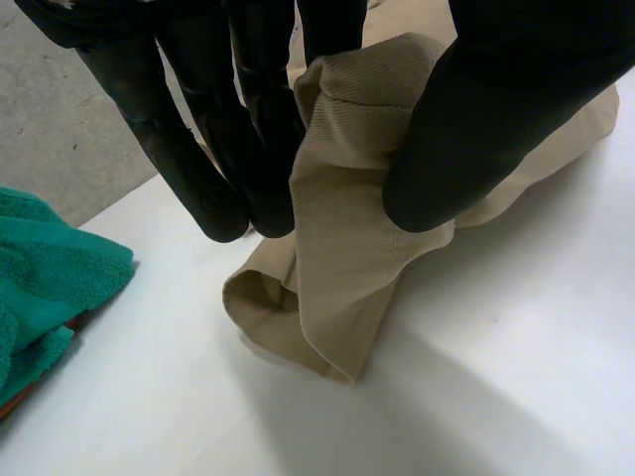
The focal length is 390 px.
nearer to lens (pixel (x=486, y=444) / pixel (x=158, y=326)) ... pixel (x=486, y=444)
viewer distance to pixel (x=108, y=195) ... 0.62 m
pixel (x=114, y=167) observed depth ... 0.61 m
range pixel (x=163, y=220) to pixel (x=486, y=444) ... 0.41 m
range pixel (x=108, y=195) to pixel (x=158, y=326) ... 0.41 m
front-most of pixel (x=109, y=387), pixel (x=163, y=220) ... pixel (x=109, y=387)
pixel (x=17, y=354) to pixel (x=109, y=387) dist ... 0.10 m
